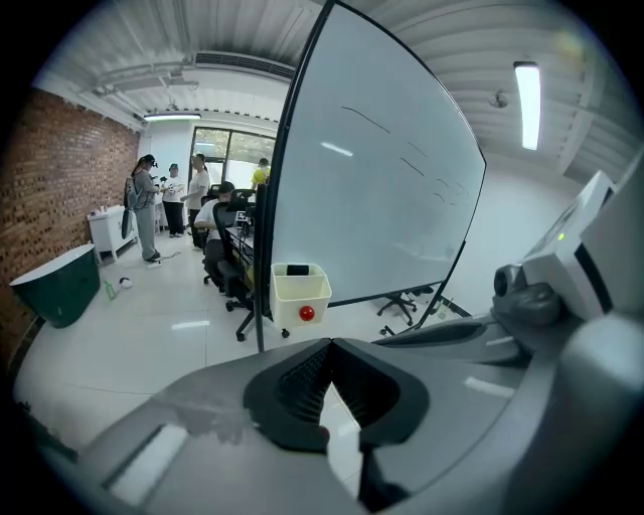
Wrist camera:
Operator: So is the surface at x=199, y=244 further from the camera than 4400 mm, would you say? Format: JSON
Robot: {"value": false}
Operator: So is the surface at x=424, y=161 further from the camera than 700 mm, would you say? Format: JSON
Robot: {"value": false}
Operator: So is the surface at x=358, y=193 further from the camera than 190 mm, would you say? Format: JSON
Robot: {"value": true}
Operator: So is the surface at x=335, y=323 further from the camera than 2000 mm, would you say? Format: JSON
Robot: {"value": false}
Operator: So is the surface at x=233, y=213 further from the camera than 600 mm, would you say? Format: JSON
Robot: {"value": true}
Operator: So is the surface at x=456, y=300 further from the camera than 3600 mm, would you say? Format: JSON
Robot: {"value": false}
